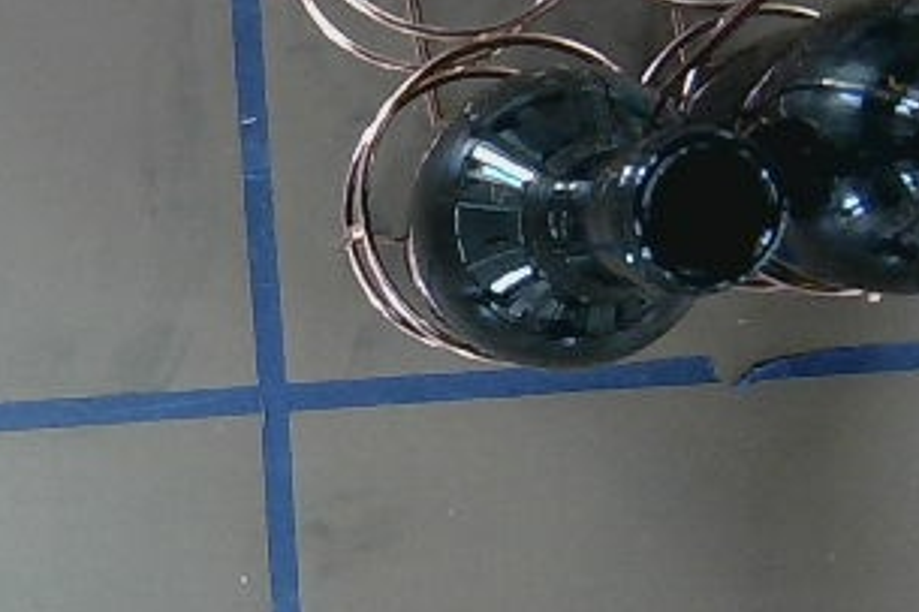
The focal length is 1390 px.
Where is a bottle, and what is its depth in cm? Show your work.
Position in the image: (561, 176)
Endpoints: (498, 82), (662, 331)
Size in pixels = √((662 - 498)² + (331 - 82)²) = 298 px
Physical size ≈ 6.9 cm
Depth = focal length · physical size / size in pixels = 1390 · 6.9 / 298 = 32.2 cm
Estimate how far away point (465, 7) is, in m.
0.474
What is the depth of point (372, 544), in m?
0.489
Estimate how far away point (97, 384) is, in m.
0.484
